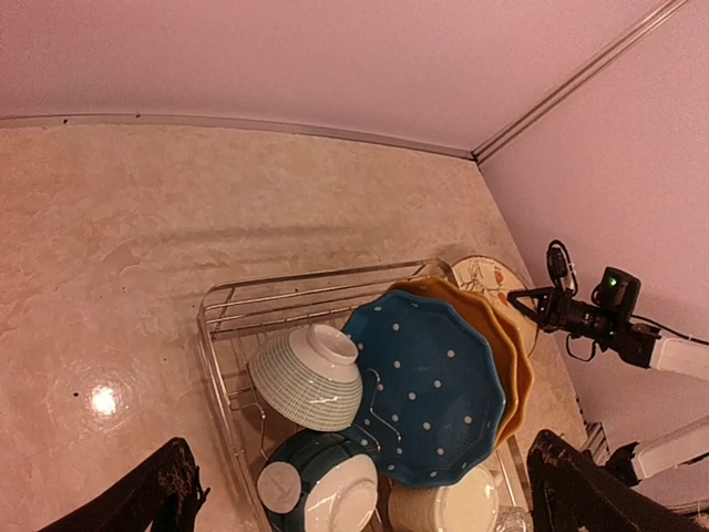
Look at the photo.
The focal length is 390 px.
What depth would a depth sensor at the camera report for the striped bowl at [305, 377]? Roughly 30.4 cm
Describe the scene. A wire dish rack full of bowls, plates and cups sits on a mottled, light-coloured surface next to pinkish walls. A second robot arm reaches in from the right towards a plate by the rack. Dark gripper fingers show at the lower edges of the view.
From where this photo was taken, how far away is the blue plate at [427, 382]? Roughly 35.2 cm
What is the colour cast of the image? The image has a warm, pinkish tint.
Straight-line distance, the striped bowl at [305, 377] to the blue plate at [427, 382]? Roughly 11.9 cm
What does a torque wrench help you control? How tightly a bolt is turned
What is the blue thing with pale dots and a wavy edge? A plate
